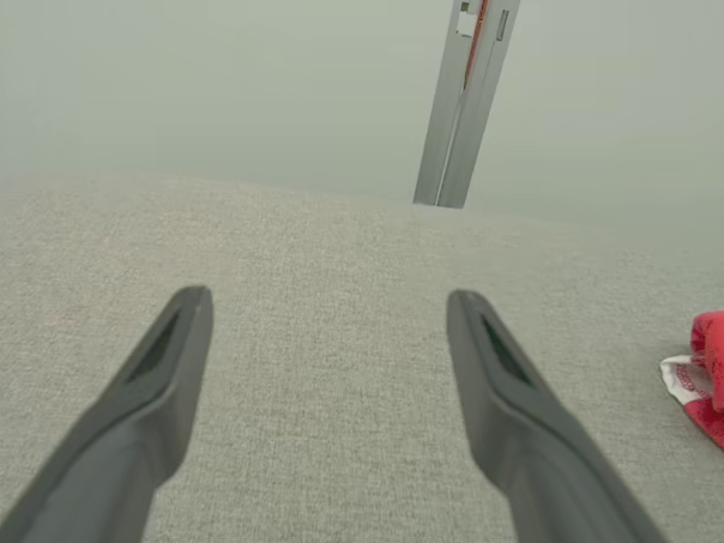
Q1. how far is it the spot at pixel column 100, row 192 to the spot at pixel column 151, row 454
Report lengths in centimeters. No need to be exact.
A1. 42 cm.

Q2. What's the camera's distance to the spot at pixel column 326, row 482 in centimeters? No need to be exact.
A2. 24 cm.

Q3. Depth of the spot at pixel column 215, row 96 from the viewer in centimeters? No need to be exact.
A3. 75 cm.

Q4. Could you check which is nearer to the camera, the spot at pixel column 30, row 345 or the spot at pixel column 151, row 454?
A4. The spot at pixel column 151, row 454.

